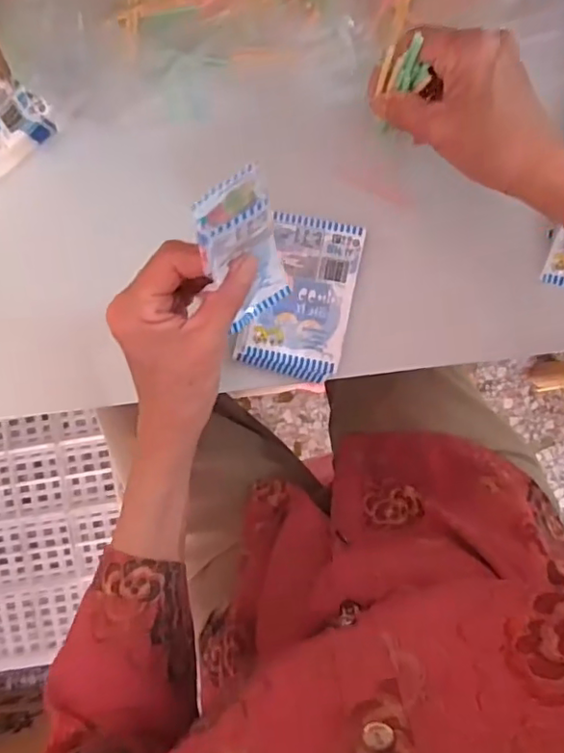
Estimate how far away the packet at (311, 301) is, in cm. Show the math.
Edge pixels: (318, 217), (282, 376)
Physical size: about 11.5 cm
Apparent size = sqrt((318 - 282)^2 + (376 - 217)^2) = 163 px
Focal length: about 580 px
Depth = focal length * physical size / apparent size = 580 * 11.5 / 163 = 40.9 cm
